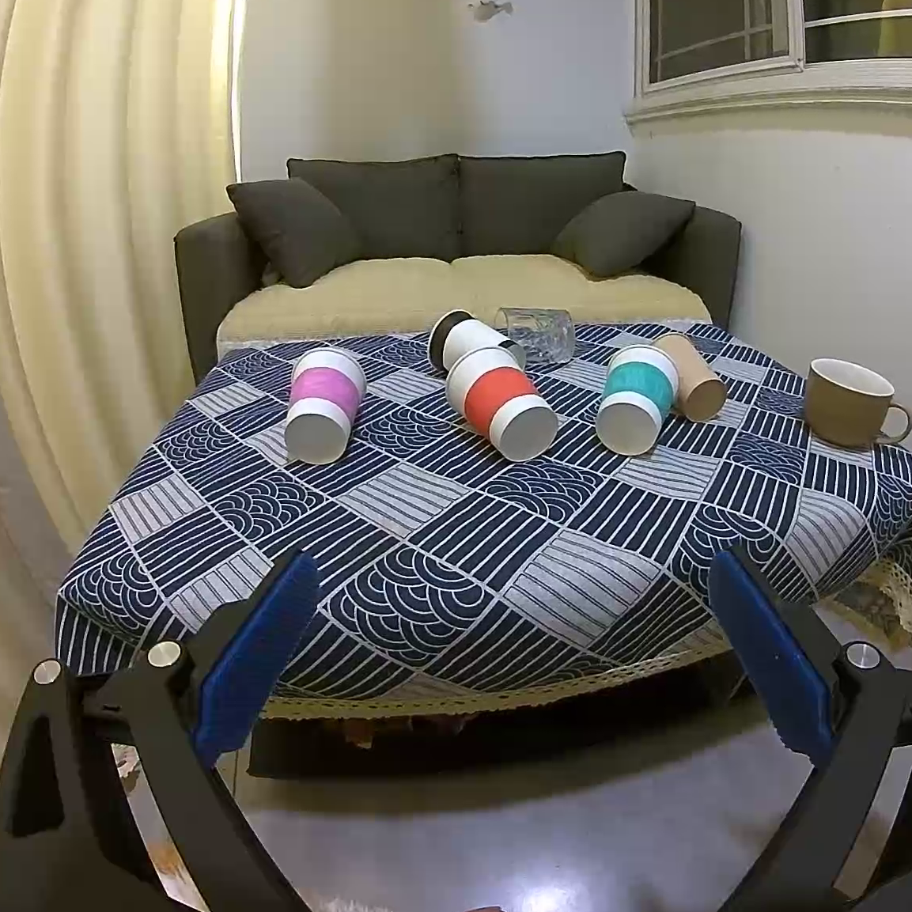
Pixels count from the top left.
- Quick one: is the teal-banded cup at <639, 392> under 8.3 centimeters wide? True or false?
= True.
